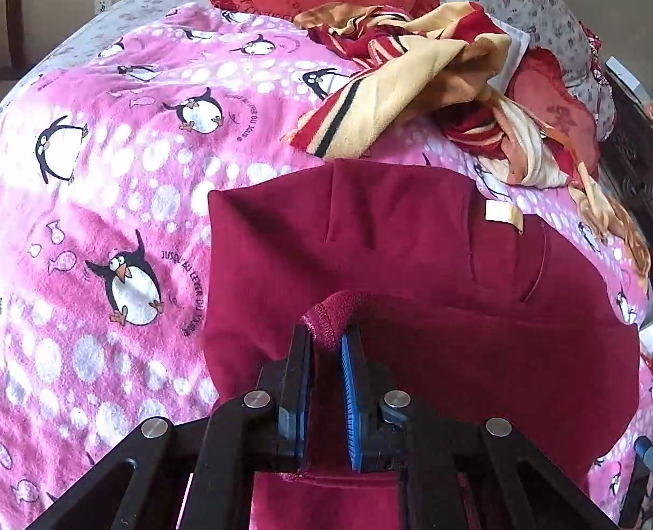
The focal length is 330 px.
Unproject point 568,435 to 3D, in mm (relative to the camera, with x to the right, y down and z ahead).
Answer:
(185, 132, 178)

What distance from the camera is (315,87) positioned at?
24.8cm

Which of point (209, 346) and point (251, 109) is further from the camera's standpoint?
point (251, 109)

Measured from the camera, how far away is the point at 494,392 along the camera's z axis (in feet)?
0.527

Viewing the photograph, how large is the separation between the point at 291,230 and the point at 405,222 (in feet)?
0.257

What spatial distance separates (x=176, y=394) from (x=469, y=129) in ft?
1.074

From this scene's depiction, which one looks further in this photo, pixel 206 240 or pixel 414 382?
pixel 206 240

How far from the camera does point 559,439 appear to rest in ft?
0.572

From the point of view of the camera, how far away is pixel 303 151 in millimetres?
221

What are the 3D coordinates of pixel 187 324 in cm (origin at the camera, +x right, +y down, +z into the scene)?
(-7.8, 3.4, 17.2)

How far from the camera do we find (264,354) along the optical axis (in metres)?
0.159

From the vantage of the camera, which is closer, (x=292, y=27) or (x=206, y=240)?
(x=206, y=240)

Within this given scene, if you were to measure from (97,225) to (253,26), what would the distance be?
409mm

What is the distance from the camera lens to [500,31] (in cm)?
24.0

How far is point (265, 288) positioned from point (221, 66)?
0.233 m

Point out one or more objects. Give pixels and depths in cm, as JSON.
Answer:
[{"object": "maroon garment", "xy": [435, 283], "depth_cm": 21.2}, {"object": "pink penguin blanket", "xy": [86, 175], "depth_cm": 17.6}, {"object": "small cream label", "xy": [502, 214], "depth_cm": 25.1}]

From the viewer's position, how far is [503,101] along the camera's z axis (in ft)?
0.971

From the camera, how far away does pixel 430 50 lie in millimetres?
216
